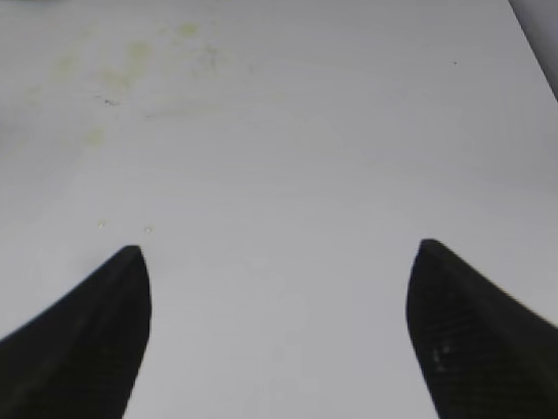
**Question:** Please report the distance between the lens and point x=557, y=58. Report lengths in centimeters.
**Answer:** 49.0 cm

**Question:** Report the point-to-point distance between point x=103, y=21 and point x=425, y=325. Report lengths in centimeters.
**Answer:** 48.6 cm

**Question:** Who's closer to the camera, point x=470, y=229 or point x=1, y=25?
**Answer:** Point x=470, y=229

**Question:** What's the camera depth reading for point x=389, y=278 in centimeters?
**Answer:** 34.9 cm

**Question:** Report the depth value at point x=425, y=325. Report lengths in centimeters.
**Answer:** 11.2 cm

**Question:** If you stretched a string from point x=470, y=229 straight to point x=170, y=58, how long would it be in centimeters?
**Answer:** 30.5 cm

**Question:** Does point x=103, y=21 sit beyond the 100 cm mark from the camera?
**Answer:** Nope

